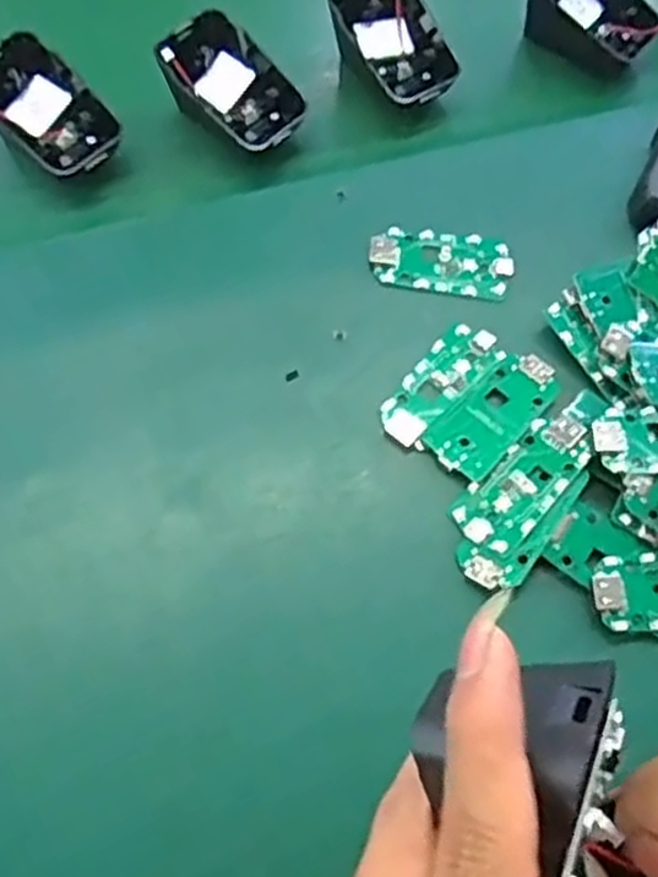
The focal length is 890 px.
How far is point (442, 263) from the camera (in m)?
0.402
